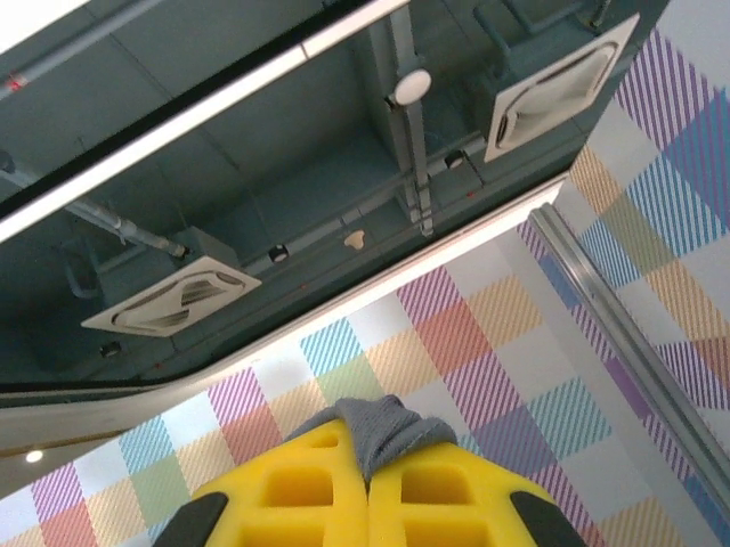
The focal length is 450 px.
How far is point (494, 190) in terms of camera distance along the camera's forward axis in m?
4.260

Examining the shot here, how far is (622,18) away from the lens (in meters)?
2.672

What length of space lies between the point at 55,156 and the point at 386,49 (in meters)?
1.915

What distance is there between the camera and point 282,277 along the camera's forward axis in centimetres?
423.0

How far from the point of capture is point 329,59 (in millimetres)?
2874

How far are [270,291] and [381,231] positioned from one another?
1220mm

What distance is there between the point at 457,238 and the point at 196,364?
8.814ft

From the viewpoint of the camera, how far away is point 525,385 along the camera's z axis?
0.650 m

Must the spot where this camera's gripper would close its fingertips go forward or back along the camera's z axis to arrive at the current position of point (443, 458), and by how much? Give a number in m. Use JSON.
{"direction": "back", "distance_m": 0.020}

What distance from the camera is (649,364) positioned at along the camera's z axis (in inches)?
23.59

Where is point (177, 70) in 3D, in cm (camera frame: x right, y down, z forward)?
(-96.8, -109.0, 236.1)

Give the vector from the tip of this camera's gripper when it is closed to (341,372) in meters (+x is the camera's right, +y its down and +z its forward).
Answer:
(-0.030, 0.116, 0.606)

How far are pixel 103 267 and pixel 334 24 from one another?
6.911 ft

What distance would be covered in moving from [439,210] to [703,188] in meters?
4.052

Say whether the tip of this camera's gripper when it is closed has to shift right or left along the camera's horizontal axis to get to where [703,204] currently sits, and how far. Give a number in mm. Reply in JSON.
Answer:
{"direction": "right", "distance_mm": 292}

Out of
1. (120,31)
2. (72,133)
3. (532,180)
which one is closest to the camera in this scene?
(120,31)

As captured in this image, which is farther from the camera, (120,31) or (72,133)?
(72,133)

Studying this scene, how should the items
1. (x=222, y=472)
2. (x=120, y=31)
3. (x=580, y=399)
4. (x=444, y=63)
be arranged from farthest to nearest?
(x=444, y=63) > (x=120, y=31) > (x=222, y=472) > (x=580, y=399)

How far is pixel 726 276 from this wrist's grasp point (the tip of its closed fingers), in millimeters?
451

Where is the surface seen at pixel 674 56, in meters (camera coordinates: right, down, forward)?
(0.234, -0.163, 0.330)

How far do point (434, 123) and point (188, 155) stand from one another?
1.961 metres

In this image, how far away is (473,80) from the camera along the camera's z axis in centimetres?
299.7

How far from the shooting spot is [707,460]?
1.856 ft

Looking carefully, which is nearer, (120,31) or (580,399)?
(580,399)

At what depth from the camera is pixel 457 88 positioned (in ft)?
11.394

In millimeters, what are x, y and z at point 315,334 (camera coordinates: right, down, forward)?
(-71, 95, 718)

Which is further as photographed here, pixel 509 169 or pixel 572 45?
pixel 509 169
